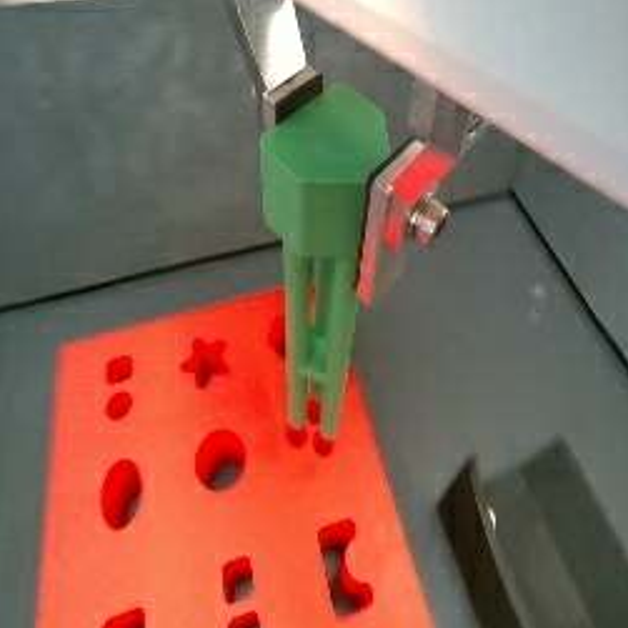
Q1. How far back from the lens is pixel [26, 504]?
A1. 30.6 centimetres

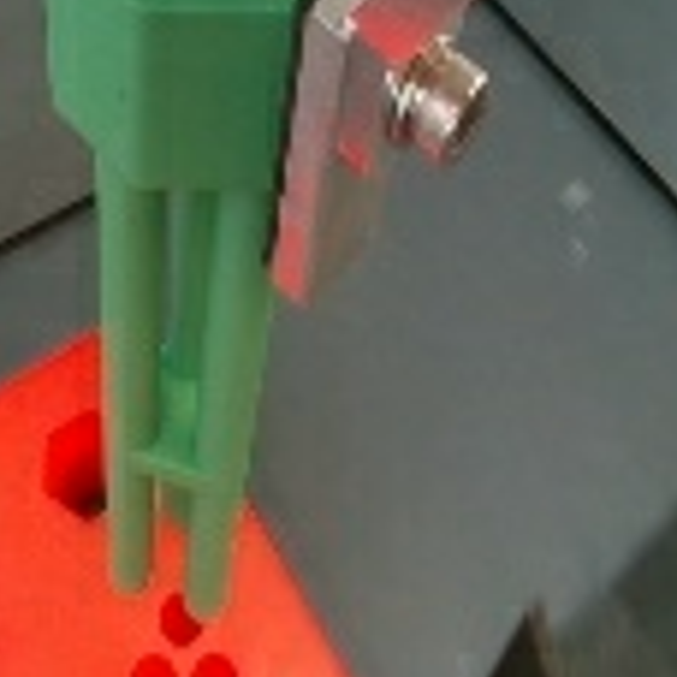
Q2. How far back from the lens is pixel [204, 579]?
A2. 20.5 centimetres

